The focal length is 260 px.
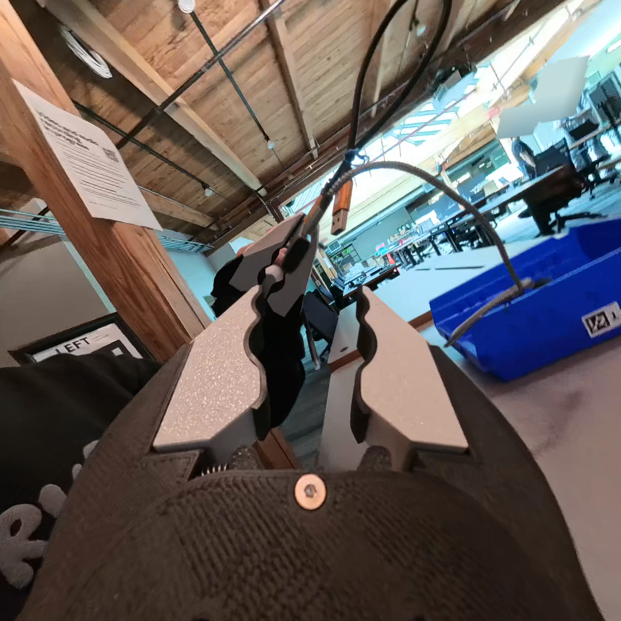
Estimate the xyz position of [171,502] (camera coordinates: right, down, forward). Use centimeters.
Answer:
(-2.6, 3.5, 4.8)

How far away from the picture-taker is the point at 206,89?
2858 millimetres

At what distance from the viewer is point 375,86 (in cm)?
402.5

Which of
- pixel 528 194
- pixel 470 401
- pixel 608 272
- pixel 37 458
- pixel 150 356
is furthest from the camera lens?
pixel 528 194

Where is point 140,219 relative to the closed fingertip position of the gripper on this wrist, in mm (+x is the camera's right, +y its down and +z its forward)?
(-598, -305, 764)

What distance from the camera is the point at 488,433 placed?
0.064m

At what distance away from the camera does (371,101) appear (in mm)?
4491

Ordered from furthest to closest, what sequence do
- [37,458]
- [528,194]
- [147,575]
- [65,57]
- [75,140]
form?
[528,194]
[65,57]
[75,140]
[37,458]
[147,575]

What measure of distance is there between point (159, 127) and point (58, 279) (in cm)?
204.9

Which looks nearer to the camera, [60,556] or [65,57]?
[60,556]

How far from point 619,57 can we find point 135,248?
707.0 cm

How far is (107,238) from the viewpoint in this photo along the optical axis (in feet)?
2.646

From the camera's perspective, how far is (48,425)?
294 millimetres

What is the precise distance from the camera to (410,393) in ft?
0.242

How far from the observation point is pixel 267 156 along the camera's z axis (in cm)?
464.9

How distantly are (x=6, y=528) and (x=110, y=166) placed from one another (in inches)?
42.46

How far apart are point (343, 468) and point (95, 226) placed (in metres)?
0.964

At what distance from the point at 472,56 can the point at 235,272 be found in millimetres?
6777

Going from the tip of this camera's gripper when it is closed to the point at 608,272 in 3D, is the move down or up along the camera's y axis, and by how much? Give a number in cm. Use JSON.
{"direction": "up", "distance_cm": 3.1}

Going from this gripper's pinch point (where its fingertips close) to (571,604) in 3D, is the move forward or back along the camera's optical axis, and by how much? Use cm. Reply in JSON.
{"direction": "back", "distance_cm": 11.2}

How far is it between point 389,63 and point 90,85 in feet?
13.945

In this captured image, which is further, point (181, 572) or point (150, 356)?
point (150, 356)

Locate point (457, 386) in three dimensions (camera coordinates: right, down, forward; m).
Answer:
(0.043, 0.022, 0.076)

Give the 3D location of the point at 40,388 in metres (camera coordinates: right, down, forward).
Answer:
(-0.332, 0.096, 0.320)

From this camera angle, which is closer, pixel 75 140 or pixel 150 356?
pixel 150 356

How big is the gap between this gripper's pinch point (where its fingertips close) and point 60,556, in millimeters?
129

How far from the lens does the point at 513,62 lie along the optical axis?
4775 millimetres
